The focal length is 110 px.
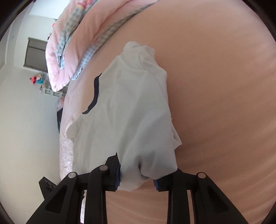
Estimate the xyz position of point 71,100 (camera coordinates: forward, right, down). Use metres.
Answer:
(0.671, -0.492, -0.143)

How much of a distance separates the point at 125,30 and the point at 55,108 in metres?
2.332

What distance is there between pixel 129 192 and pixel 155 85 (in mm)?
163

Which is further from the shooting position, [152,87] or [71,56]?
[71,56]

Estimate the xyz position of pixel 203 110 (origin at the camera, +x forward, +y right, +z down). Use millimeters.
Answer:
(97, 69, -10)

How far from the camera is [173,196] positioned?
0.049 meters

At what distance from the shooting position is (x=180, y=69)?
0.408 ft

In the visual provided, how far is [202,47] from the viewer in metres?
0.101

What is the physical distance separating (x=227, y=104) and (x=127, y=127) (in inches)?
4.04

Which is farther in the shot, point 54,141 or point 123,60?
point 54,141

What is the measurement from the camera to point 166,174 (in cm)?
7.1

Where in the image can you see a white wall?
(25, 111)

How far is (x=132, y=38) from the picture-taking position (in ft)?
0.788

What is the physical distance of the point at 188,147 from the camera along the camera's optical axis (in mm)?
101

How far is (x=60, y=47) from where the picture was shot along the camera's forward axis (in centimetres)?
38.4

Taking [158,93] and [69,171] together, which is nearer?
[158,93]

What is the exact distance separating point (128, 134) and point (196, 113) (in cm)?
7.5

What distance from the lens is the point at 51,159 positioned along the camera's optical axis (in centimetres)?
137.1
